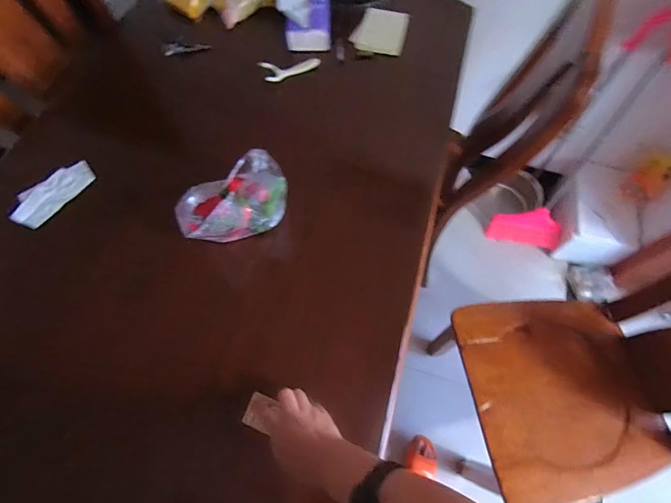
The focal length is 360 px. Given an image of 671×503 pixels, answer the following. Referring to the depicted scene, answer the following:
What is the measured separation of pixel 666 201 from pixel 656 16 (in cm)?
59.0

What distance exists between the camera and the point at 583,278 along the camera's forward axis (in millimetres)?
1373

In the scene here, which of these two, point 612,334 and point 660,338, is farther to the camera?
point 612,334

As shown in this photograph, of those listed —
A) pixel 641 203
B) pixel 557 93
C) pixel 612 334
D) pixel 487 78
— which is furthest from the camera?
pixel 641 203

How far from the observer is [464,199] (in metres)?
0.913

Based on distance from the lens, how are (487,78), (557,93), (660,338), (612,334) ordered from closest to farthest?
(557,93)
(660,338)
(612,334)
(487,78)

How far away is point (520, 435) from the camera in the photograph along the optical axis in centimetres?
80.5

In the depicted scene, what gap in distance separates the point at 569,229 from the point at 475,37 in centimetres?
75.5

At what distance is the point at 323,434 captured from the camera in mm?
452

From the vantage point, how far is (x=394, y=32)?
87.7 cm

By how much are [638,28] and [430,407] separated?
1.244 metres

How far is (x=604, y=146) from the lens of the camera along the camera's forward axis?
1124 mm

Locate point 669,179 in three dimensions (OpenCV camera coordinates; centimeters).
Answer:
(108.7, -23.6, 117.4)

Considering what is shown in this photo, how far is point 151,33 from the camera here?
0.937m

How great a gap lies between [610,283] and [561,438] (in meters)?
0.753

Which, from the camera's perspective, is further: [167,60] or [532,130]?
[167,60]

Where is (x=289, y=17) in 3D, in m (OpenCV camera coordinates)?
(-0.103, -0.526, 0.812)

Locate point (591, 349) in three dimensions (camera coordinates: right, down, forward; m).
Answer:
(0.654, 0.251, 0.924)

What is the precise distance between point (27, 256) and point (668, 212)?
1.769m

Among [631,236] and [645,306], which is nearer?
[645,306]

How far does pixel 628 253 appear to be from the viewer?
127.2 cm

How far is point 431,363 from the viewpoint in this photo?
1.257 m

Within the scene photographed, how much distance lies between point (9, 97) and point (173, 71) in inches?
17.98
